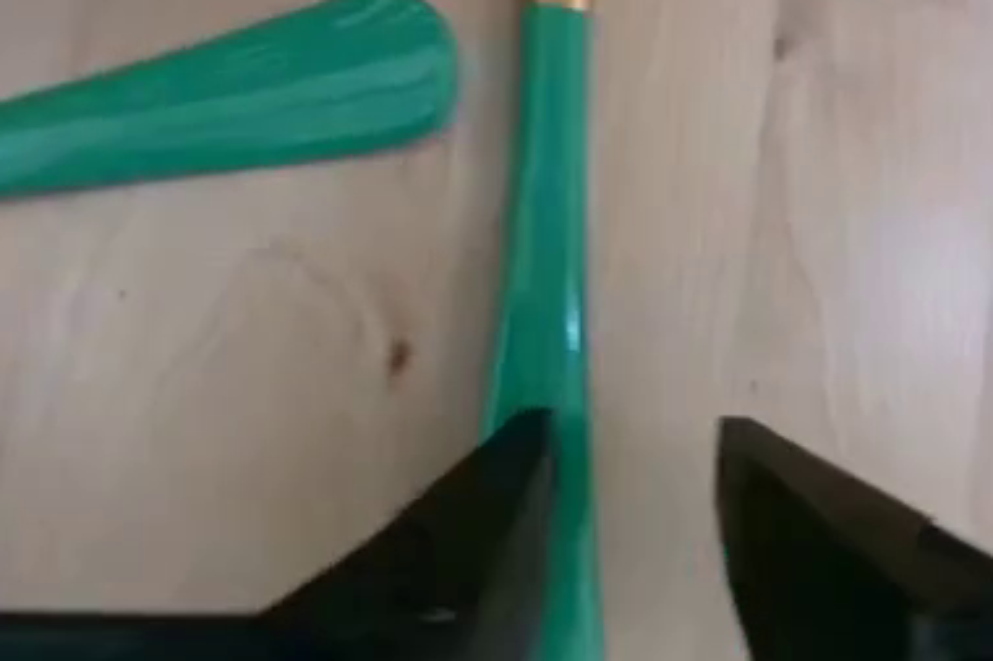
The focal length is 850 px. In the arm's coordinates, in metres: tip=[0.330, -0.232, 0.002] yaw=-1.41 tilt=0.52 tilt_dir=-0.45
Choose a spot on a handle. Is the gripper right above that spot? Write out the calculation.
Handle: at (547, 354)
Where the gripper would land: (605, 456)
Gap right in the picture ≈ -0.009 m
Gap up in the picture ≈ 0.013 m
Picture right, in the arm's axes = (cos(yaw), sin(yaw)) = (cos(-1.41), sin(-1.41)) = (0.160, -0.987)
Picture up, in the arm's axes = (-sin(yaw), cos(yaw)) = (0.987, 0.160)
Move = gap right · picture right + gap up · picture up = -0.009 · (0.160, -0.987) + 0.013 · (0.987, 0.160) = (0.011, 0.011) m
Target = tip + move = (0.330, -0.232) + (0.011, 0.011) = (0.341, -0.221) m
Length of the move = √(0.011² + 0.011²) = 0.016 m
Lined up (within 0.02 m)? 0.016 < 0.02, so yes
